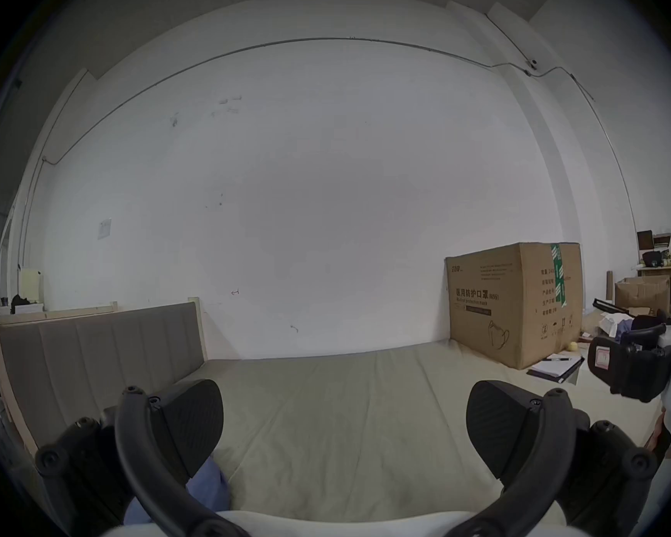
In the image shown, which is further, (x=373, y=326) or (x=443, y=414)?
(x=373, y=326)

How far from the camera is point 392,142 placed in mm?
1249

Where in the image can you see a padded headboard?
[95, 360]

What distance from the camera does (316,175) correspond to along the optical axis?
122.5 centimetres

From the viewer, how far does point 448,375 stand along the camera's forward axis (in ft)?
2.285

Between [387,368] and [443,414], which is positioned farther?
[387,368]

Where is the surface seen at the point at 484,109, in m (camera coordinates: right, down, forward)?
(1.291, -1.432, 1.299)

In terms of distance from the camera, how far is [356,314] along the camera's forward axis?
1.183 meters

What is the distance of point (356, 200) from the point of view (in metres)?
1.222

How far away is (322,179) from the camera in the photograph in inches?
48.21

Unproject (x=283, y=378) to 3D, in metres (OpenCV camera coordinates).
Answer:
(-0.230, 0.470, 0.853)

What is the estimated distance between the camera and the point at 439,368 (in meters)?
0.781

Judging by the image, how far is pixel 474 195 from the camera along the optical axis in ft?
4.069

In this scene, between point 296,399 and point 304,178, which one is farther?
point 304,178

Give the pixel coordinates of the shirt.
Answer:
[211,483]

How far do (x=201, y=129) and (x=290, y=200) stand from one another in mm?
980

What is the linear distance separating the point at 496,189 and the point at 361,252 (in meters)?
1.130

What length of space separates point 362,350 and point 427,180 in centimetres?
110.9

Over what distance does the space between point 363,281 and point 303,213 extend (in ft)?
1.680
